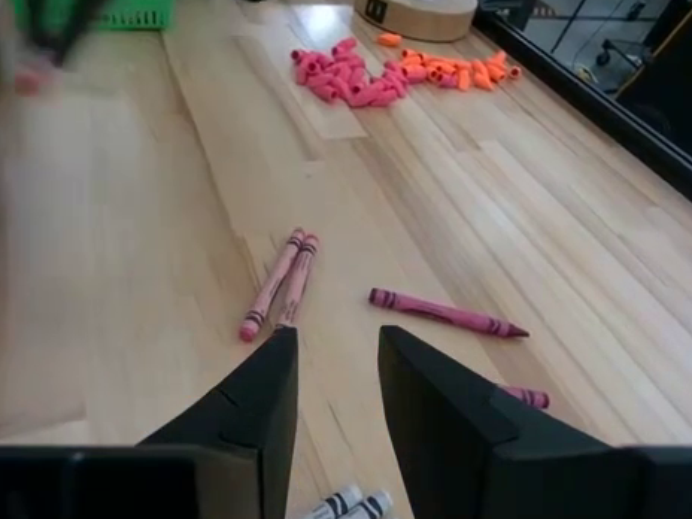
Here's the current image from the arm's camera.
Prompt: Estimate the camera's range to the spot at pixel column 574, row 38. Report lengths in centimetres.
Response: 319.6 centimetres

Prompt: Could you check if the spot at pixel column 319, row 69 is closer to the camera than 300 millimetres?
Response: no

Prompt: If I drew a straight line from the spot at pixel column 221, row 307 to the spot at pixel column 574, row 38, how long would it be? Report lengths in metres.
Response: 3.604 metres

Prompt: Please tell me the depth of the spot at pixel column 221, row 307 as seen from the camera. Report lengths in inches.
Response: 9.9 inches

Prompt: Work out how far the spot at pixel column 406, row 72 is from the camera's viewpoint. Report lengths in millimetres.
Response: 475 millimetres

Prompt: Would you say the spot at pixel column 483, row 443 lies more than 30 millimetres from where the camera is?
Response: yes

